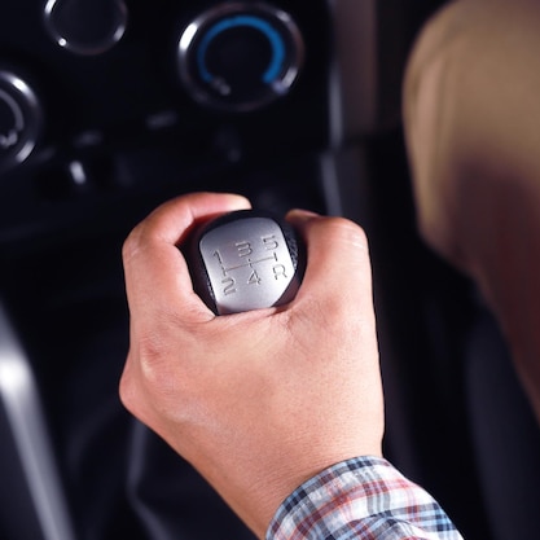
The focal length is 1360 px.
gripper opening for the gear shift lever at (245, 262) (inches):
2.0
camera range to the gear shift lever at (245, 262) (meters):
0.592
